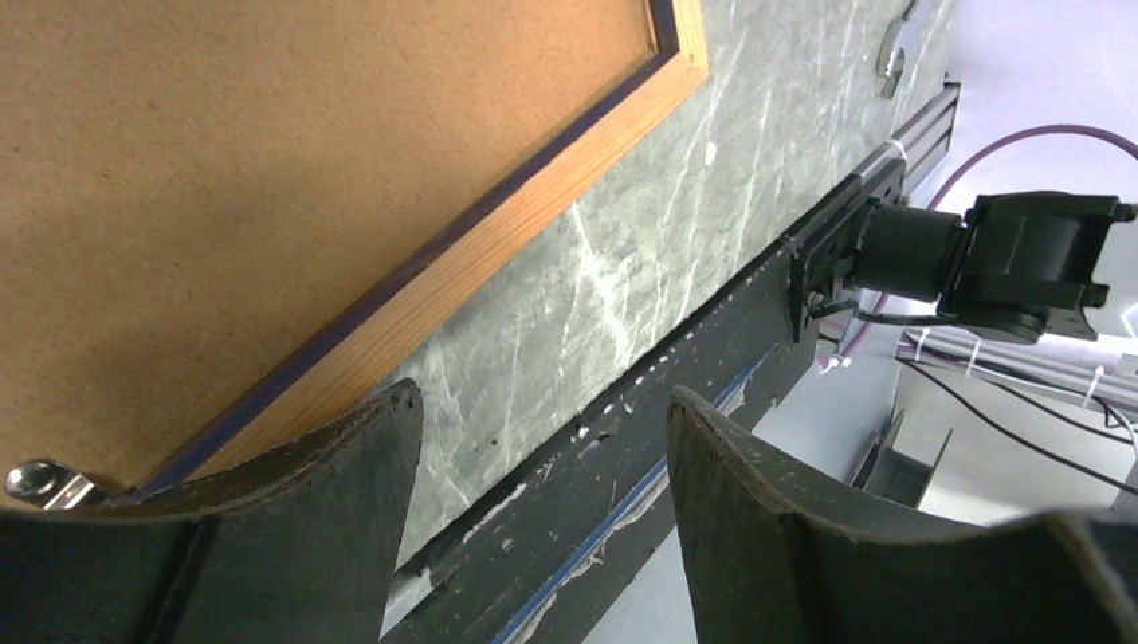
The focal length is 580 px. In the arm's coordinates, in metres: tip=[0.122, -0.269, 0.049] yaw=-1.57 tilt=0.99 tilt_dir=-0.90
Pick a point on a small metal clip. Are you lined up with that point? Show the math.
Small metal clip: at (39, 480)
Spot straight below the gripper: (446, 354)
Offset right in the picture ~ -0.094 m
Offset up in the picture ~ 0.007 m (measured parallel to the ground, though from here the point appears below the landing spot)
Picture right, in the arm's axes = (cos(yaw), sin(yaw)) = (cos(-1.57), sin(-1.57)) = (0.001, -1.000)
Picture up, in the arm's axes = (-sin(yaw), cos(yaw)) = (1.000, 0.001)
Move = offset right * picture right + offset up * picture up = -0.094 * (0.001, -1.000) + 0.007 * (1.000, 0.001) = (0.007, 0.094) m
Goal = tip + move = (0.122, -0.269) + (0.007, 0.094) = (0.129, -0.175) m
Distance to move = sqrt(0.007**2 + 0.094**2) = 0.094 m
Lined up (within 0.02 m)? 0.094 >= 0.02, so no
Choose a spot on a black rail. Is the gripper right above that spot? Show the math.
Black rail: at (628, 454)
Spot straight below the gripper: (446, 354)
Offset right in the picture ~ 0.100 m
Offset up in the picture ~ -0.080 m
Picture right, in the arm's axes = (cos(yaw), sin(yaw)) = (cos(-1.57), sin(-1.57)) = (0.001, -1.000)
Picture up, in the arm's axes = (-sin(yaw), cos(yaw)) = (1.000, 0.001)
Move = offset right * picture right + offset up * picture up = 0.100 * (0.001, -1.000) + (-0.080) * (1.000, 0.001) = (-0.080, -0.100) m
Goal = tip + move = (0.122, -0.269) + (-0.080, -0.100) = (0.042, -0.369) m
Distance to move = sqrt((-0.080)**2 + (-0.100)**2) = 0.128 m
Lined up (within 0.02 m)? 0.128 >= 0.02, so no
